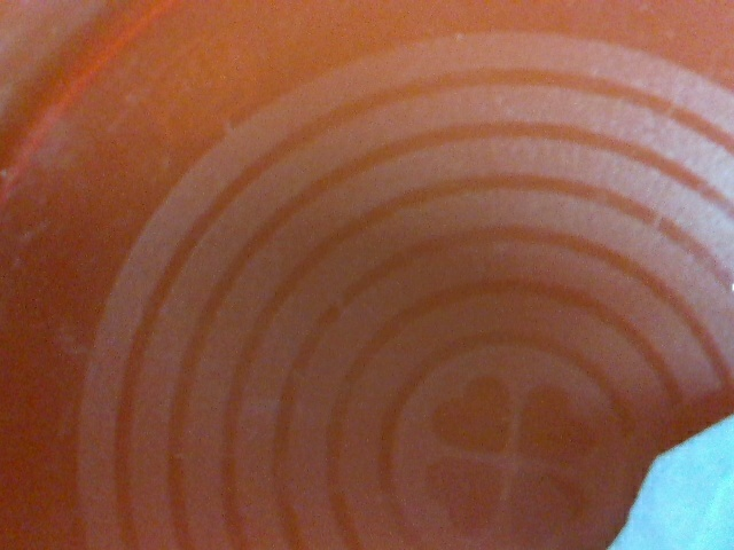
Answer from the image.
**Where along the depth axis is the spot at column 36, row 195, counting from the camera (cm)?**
Around 9.4 centimeters.

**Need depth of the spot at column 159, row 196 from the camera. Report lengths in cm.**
Around 9.4 centimeters.

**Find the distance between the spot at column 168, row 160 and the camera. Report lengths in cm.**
Around 9.4 centimeters.

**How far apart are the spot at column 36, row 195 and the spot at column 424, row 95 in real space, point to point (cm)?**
Around 5.4 centimeters.

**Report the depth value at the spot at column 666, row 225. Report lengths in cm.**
Around 9.2 centimeters.

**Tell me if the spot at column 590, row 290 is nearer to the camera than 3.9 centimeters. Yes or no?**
No.

